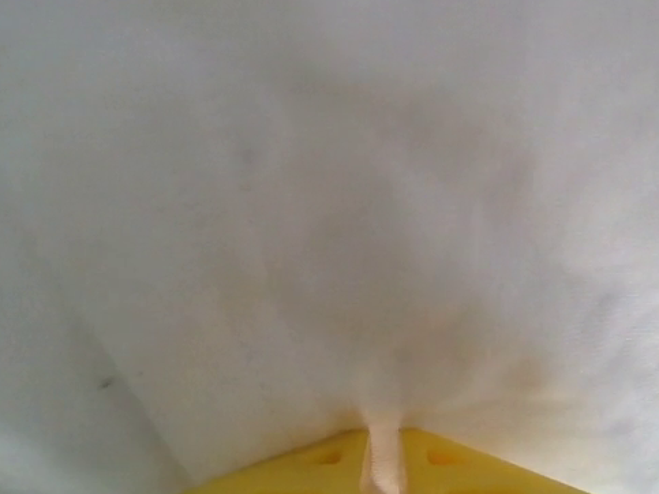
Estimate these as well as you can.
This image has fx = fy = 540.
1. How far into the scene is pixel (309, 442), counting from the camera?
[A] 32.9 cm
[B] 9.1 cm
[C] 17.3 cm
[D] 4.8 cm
B
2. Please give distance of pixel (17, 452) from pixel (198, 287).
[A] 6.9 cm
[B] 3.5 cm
B
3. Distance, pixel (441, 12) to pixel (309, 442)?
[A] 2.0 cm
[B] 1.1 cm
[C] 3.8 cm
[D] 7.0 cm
D
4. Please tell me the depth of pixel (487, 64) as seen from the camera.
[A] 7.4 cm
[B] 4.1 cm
A
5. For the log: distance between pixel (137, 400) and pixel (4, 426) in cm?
1.7 cm
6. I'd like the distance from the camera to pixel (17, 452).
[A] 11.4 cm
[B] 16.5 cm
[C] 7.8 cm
C
